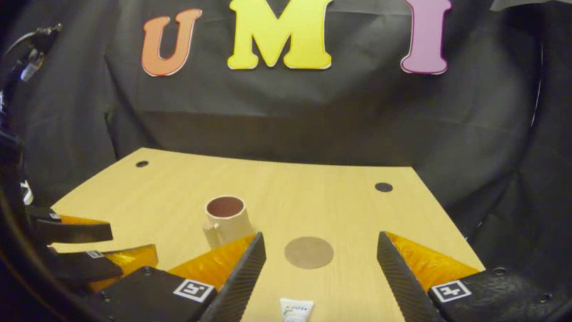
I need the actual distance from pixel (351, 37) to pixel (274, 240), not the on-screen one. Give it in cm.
The actual distance between pixel (351, 37) and pixel (274, 240) is close to 62.0 cm.
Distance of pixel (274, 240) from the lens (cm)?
Pixel (274, 240) is at a depth of 41.1 cm.
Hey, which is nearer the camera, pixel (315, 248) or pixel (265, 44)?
Out of pixel (315, 248) and pixel (265, 44), closest to the camera is pixel (315, 248).
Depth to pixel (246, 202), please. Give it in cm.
From where the picture was taken, pixel (246, 202) is about 52.5 cm away.
